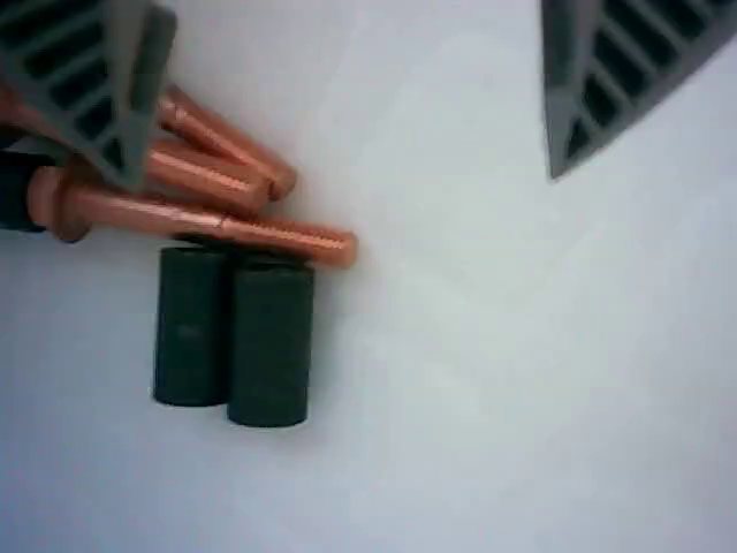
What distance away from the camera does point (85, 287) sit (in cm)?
23.1

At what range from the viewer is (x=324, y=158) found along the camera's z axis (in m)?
0.254

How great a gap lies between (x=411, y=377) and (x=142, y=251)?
13.7cm

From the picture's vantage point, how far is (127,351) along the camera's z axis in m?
0.231

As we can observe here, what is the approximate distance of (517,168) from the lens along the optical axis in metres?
0.265

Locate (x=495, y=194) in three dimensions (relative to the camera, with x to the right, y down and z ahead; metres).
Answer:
(0.065, -0.041, 0.264)

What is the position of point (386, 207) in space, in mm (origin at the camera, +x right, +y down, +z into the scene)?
(9, -33, 256)

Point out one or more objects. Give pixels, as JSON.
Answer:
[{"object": "sleeves", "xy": [236, 339]}]

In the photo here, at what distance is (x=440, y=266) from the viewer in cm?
25.7

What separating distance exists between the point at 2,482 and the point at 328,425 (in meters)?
0.140

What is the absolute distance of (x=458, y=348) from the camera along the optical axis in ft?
0.830

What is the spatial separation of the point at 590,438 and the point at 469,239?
114mm

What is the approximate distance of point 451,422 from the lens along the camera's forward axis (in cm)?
24.8

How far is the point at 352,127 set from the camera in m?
0.258

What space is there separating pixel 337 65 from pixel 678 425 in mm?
247
